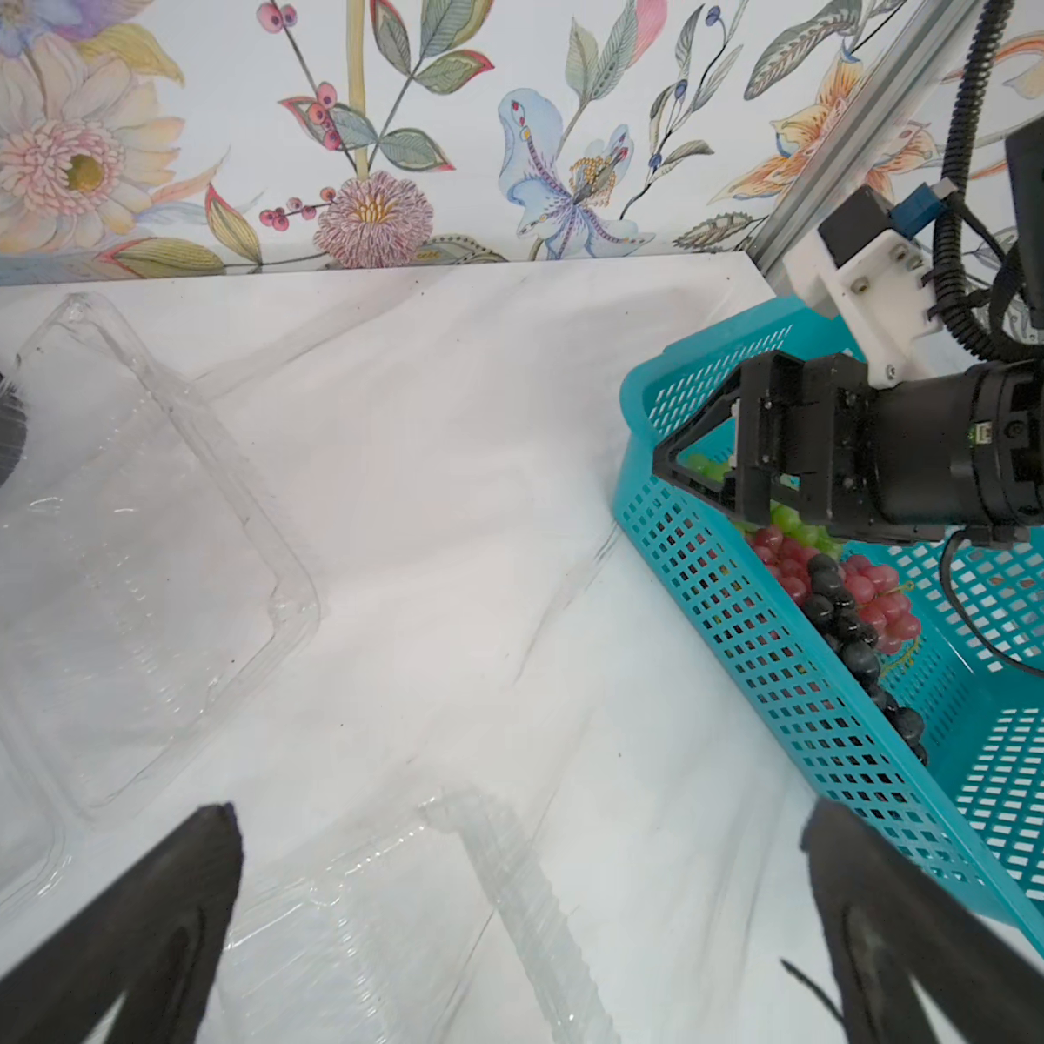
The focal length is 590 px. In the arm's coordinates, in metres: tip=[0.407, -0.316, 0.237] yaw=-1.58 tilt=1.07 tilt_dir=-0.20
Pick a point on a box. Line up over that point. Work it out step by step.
Box: at (385, 922)
Going straight down, the gripper lands at: (369, 887)
Error right in the image: about 0.009 m
Error up in the image: about -0.013 m
Image right, in the arm's axes = (cos(yaw), sin(yaw)) = (cos(-1.58), sin(-1.58)) = (-0.009, -1.000)
Image up, in the arm's axes = (-sin(yaw), cos(yaw)) = (1.000, -0.009)
Move = error right * image right + error up * image up = 0.009 * (-0.009, -1.000) + (-0.013) * (1.000, -0.009) = (-0.013, -0.009) m
New position = tip + move = (0.407, -0.316) + (-0.013, -0.009) = (0.394, -0.325) m
Distance to move = sqrt((-0.013)^2 + (-0.009)^2) = 0.016 m
Lined up before the move (within 0.02 m)? 0.016 < 0.02, so yes
